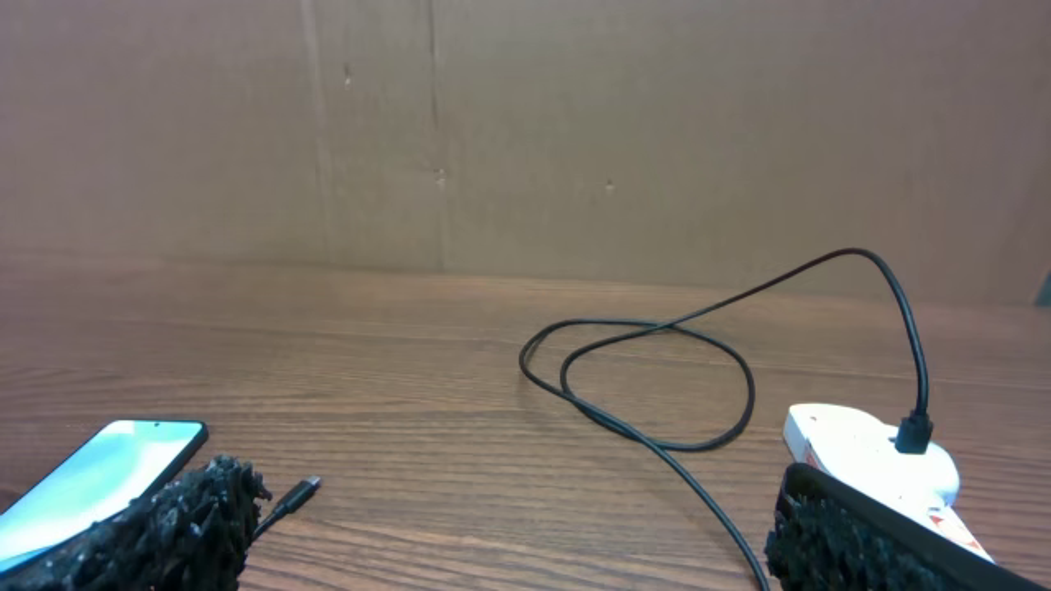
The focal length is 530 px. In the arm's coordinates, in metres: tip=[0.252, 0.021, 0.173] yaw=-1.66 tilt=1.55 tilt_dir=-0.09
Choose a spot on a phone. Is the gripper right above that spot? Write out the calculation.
Phone: pixel (133, 457)
Where the gripper would land: below the image
Gap right in the image: about -0.259 m
Gap up in the image: about 0.198 m
Image right, in the arm's axes = (cos(yaw), sin(yaw)) = (cos(-1.66), sin(-1.66)) = (-0.089, -0.996)
Image up, in the arm's axes = (-sin(yaw), cos(yaw)) = (0.996, -0.089)
Move = gap right * image right + gap up * image up = -0.259 * (-0.089, -0.996) + 0.198 * (0.996, -0.089) = (0.220, 0.240) m
Goal = tip + move = (0.252, 0.021) + (0.220, 0.240) = (0.472, 0.261) m
Distance to move = sqrt(0.220^2 + 0.240^2) = 0.326 m
Lined up (within 0.02 m)? 0.326 >= 0.02, so no
